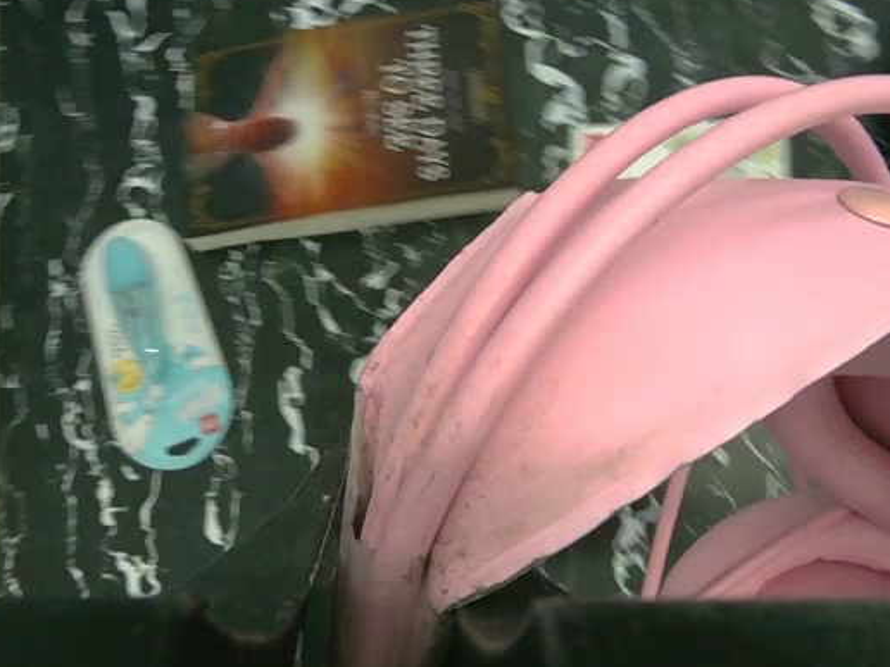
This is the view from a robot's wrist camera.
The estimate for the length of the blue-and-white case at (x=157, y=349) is 6.6 inches.
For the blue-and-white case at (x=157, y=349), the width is 3.0 inches.
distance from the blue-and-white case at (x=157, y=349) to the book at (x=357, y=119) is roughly 7.6 inches
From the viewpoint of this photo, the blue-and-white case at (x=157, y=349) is 18.5 inches away.
